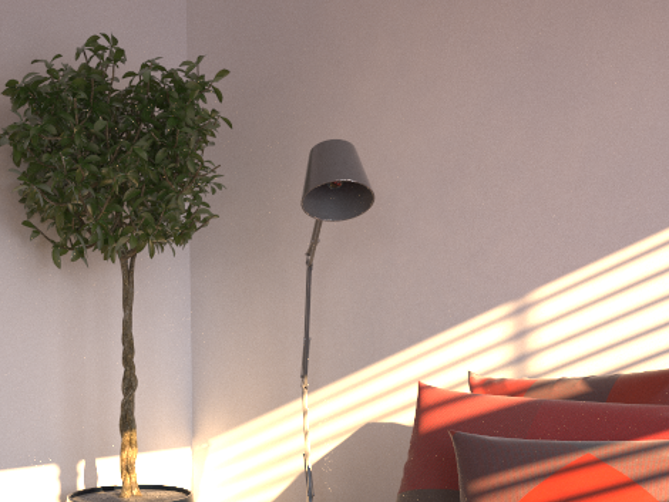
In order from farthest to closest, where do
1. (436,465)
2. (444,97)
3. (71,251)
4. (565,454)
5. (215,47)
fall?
(215,47)
(71,251)
(444,97)
(436,465)
(565,454)

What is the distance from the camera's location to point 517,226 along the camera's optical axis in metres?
3.68

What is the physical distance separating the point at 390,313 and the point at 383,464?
488mm

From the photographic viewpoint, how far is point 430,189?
391 cm

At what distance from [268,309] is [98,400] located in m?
0.68

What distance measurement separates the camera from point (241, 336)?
4.52 metres

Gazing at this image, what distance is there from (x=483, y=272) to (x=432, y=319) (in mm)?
242

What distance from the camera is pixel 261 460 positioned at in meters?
4.44

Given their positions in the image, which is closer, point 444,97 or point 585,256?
point 585,256

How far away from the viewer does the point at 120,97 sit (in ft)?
14.1

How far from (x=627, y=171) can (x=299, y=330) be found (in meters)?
1.34

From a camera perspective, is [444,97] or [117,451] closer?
[444,97]

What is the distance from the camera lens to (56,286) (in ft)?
14.1

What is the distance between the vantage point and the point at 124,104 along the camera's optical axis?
402cm

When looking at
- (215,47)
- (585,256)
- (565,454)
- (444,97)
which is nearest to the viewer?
(565,454)

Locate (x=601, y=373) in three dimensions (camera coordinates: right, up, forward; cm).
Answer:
(73, -34, 347)

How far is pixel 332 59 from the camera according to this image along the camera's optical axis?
421 cm

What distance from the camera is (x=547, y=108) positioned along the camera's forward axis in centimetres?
362

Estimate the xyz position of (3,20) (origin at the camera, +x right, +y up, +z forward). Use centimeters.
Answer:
(-109, 75, 419)

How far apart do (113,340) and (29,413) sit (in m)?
0.42

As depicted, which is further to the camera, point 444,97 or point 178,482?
point 178,482

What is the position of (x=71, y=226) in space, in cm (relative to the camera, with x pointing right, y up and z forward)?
(-83, 8, 396)

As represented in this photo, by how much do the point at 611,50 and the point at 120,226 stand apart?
1.64 m
